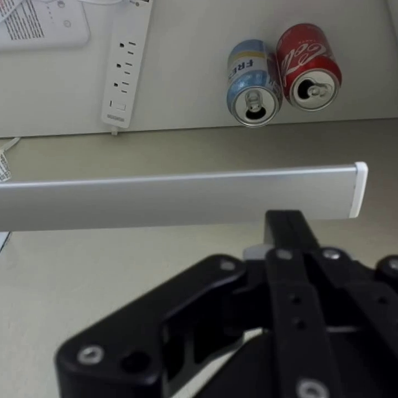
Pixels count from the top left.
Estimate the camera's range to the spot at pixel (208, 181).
The depth is 20.3 cm.
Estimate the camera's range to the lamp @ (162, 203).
The depth is 21.3 cm.
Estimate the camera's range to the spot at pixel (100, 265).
The depth is 46.8 cm.
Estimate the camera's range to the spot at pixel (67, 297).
The depth is 44.1 cm.
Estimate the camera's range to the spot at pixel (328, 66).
The depth is 43.9 cm.
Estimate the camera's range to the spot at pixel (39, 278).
The depth is 46.3 cm.
